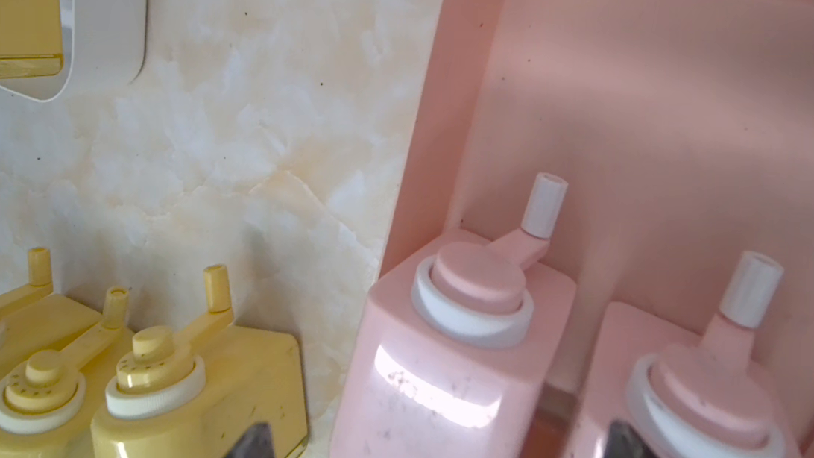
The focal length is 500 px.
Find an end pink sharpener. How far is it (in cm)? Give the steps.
Position in the image: (466, 312)
Edges: (362, 319), (543, 383)
Span in the image = √((543 - 362)² + (383 - 319)²) = 192 px
Actual span ≈ 5.1 cm
Distance = focal length · actual span / span in the image = 500 · 5.1 / 192 = 13.3 cm
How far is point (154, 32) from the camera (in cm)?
25.9
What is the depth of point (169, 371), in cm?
19.5
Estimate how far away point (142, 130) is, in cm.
27.4
